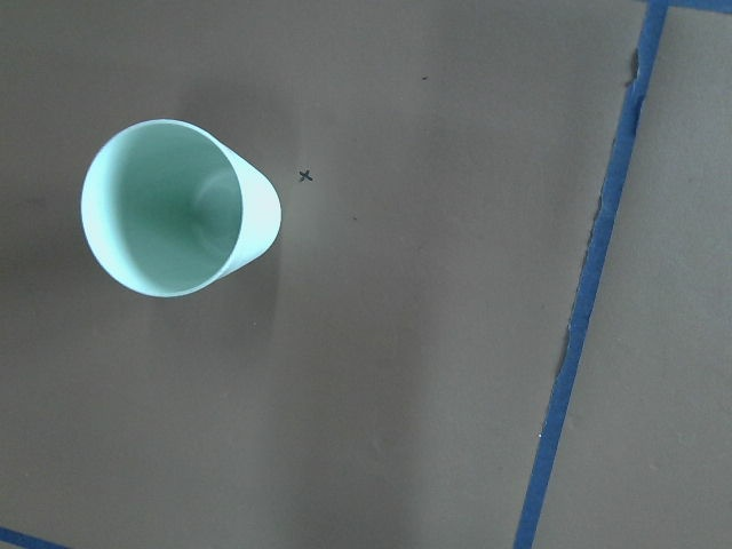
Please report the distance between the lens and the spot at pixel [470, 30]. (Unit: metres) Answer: 0.280 m
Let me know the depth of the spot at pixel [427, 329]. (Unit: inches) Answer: 11.8 in
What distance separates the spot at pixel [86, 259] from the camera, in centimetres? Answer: 32.5 cm
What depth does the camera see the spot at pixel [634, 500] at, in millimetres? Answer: 290 mm
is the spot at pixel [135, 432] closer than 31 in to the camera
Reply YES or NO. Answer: YES
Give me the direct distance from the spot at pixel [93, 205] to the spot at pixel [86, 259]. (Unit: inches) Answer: 4.1 in
